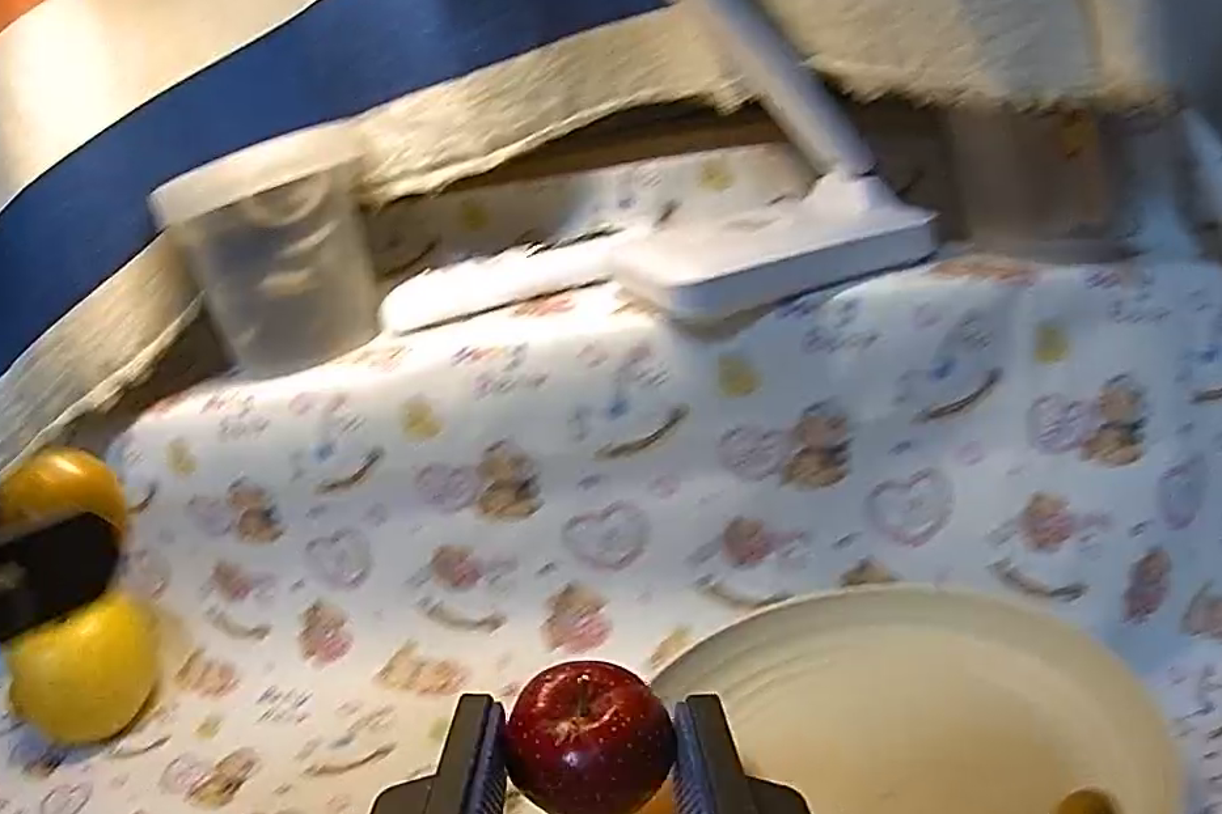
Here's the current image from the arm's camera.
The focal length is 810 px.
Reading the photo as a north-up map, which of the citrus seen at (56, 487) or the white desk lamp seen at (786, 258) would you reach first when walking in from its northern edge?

the white desk lamp

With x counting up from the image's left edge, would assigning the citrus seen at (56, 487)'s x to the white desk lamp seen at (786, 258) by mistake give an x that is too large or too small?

too small

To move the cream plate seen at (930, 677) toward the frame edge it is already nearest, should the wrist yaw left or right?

left

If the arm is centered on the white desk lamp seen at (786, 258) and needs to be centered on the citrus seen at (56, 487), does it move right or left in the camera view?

left

